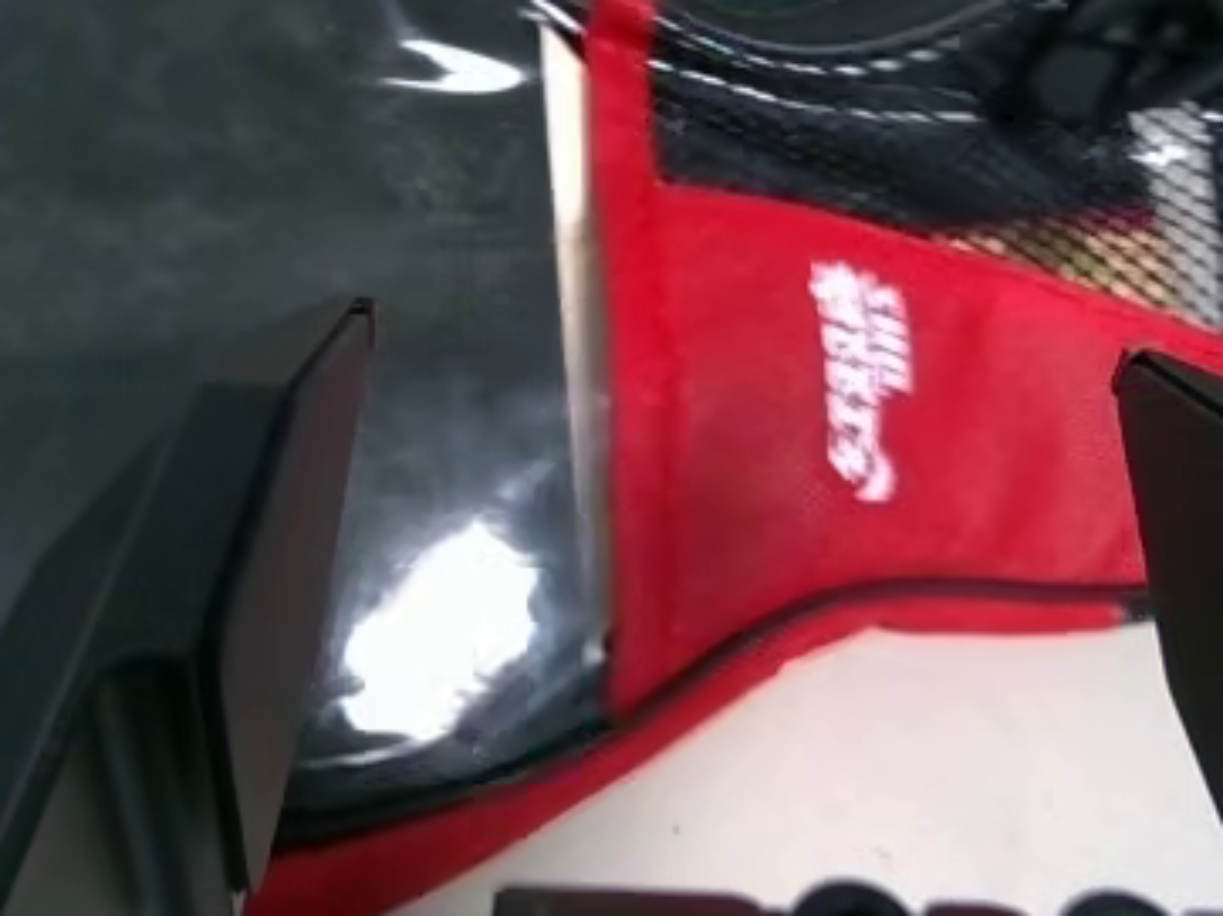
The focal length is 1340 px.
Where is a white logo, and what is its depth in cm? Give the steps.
Position in the image: (856, 305)
Endpoints: (856, 271), (880, 503)
Size in the image = √((880 - 856)² + (503 - 271)²) = 233 px
Actual size ≈ 4.1 cm
Distance = focal length × actual size / size in the image = 1340 × 4.1 / 233 = 23.6 cm
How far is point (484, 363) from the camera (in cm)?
22.2
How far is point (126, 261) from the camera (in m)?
0.21
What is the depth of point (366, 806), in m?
0.20
